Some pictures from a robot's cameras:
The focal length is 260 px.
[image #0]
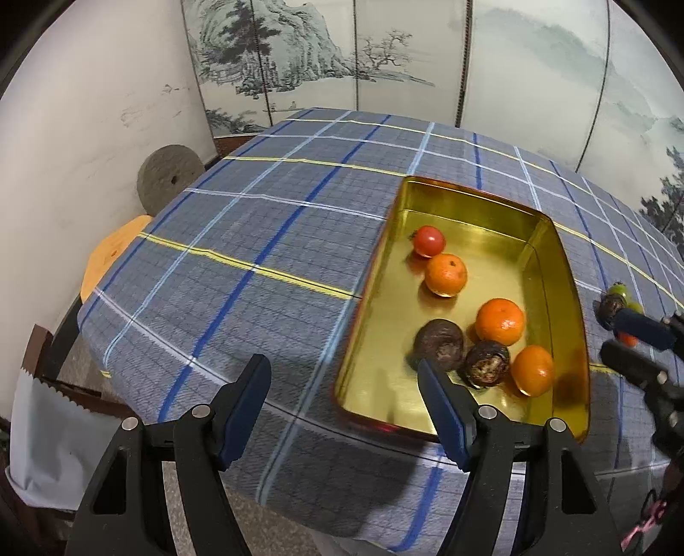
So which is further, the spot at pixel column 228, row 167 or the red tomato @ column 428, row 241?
spot at pixel column 228, row 167
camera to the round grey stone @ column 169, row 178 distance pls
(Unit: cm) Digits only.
115.9
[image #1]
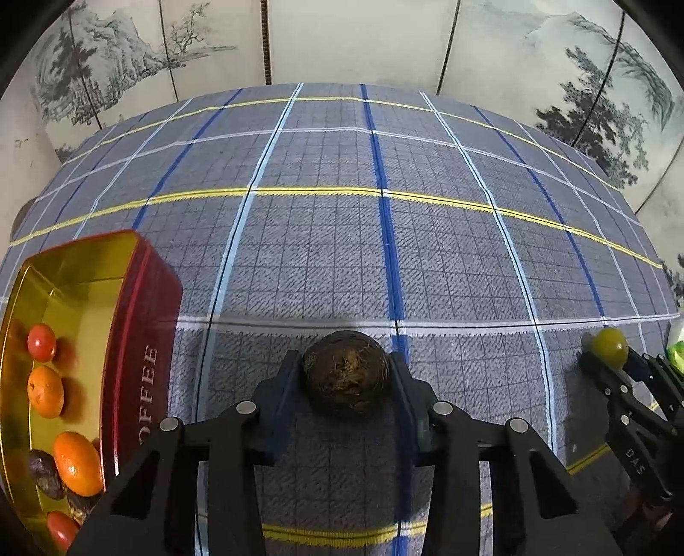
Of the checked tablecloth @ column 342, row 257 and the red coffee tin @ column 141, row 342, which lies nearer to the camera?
red coffee tin
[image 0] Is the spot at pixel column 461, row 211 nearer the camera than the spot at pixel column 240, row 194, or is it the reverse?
spot at pixel column 461, row 211
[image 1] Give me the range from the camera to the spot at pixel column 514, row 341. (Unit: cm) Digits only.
13.6
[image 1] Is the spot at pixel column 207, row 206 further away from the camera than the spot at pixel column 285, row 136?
no
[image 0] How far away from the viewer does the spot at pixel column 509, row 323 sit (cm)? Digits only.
16.4
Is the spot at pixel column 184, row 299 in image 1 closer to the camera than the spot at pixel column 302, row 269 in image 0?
yes
